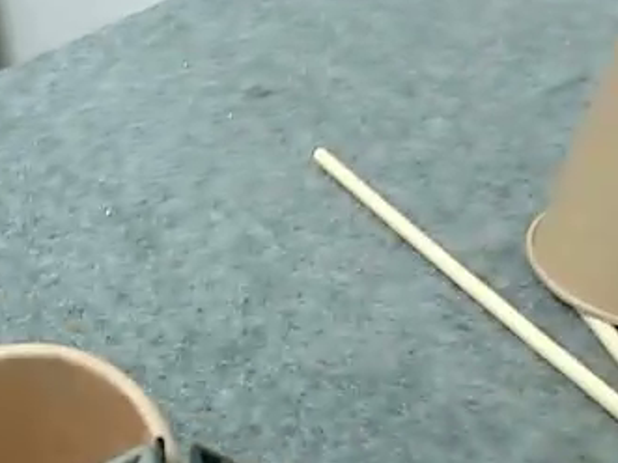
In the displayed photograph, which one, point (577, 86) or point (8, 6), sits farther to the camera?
point (8, 6)

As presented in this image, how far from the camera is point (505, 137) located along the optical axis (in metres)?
0.36

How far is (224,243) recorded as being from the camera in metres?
0.30

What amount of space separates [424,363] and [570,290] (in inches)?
2.33

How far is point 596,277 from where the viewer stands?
10.90 inches

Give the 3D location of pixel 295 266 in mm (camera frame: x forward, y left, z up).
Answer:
(292, 4, -12)

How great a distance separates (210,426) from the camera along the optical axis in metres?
0.24

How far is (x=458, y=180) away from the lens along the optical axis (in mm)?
335

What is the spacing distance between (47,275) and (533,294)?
0.17 metres

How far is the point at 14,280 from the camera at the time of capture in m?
0.28

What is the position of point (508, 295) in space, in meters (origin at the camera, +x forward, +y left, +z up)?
(0.287, -0.066, -0.022)

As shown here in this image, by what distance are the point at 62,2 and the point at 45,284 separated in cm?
73.9

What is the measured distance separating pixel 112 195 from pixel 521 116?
6.85 inches

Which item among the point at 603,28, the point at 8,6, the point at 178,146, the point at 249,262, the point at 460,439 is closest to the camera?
the point at 460,439

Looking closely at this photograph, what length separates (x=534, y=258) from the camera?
296 mm

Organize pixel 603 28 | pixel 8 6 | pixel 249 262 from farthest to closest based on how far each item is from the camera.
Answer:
1. pixel 8 6
2. pixel 603 28
3. pixel 249 262

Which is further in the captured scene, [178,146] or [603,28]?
[603,28]

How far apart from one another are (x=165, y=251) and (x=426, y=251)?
9.1 centimetres

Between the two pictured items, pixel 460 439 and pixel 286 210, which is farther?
pixel 286 210

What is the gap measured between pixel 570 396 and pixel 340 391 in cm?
6.6

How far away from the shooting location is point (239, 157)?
13.47 inches

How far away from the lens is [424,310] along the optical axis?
276 mm

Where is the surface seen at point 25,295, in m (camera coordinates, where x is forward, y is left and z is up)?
(0.278, 0.096, -0.021)
